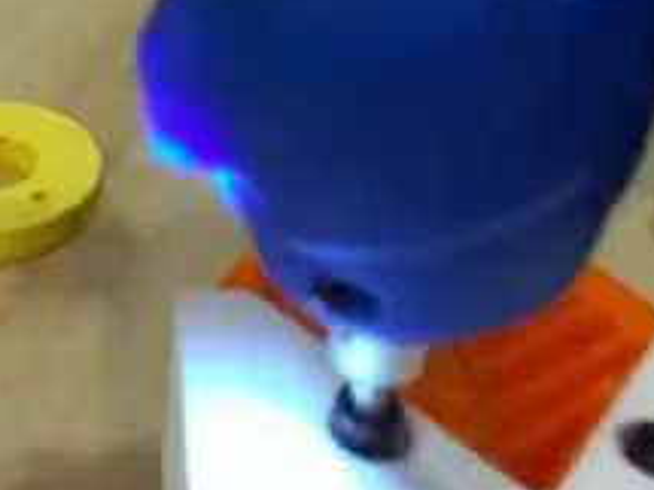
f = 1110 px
Work out whether the spot at (111,184) or the spot at (135,424) is the more distant one.
Answer: The spot at (111,184).
Estimate how far from the lens the spot at (16,333) is.
Answer: 38.6 centimeters.
How far into the scene is the spot at (138,421), counting from the camera?
Answer: 36.5 centimeters.
What depth does the camera see the spot at (159,461) at?
Answer: 35.3 centimeters.
Now find how far the spot at (135,424) is from the spot at (16,178).
Answer: 13.9 centimeters.
Can you measure the spot at (138,421) to the spot at (16,333)?
Answer: 5.8 centimeters.
Compute the depth of the spot at (16,178) in camera coordinates.
Answer: 45.0 centimeters.
